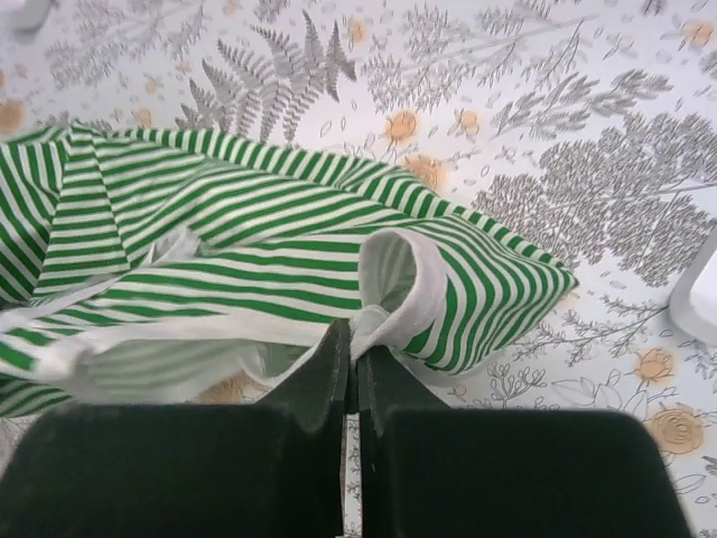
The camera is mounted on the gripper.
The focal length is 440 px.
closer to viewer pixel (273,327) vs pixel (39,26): pixel (273,327)
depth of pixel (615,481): 1.2 inches
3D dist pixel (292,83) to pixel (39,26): 9.9 inches
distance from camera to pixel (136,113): 14.0 inches
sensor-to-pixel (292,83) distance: 12.9 inches
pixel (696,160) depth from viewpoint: 10.4 inches
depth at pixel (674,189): 10.4 inches
